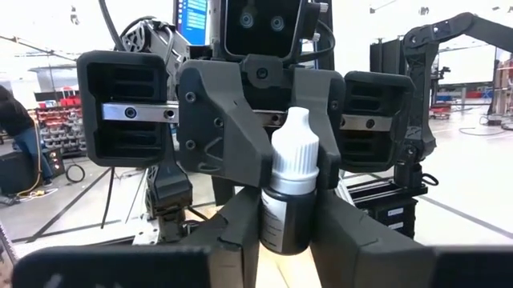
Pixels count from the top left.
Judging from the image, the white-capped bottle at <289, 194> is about five centimetres long.
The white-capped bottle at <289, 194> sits eight centimetres from the camera.
